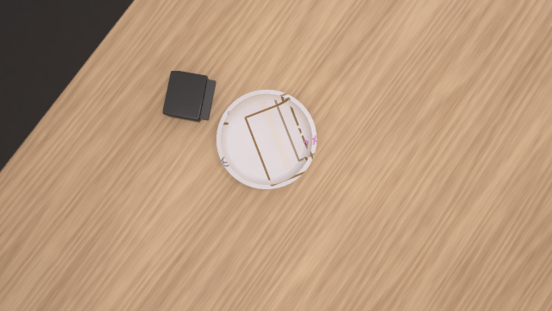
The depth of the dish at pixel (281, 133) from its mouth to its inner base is 0.009 m.
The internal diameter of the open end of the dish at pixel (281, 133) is 0.072 m.
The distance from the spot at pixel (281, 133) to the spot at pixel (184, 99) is 0.083 m.
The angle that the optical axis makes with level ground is 84 deg.
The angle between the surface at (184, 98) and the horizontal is 0 deg.
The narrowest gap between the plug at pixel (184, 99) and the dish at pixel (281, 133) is 0.012 m.
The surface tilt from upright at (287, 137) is 90 deg.
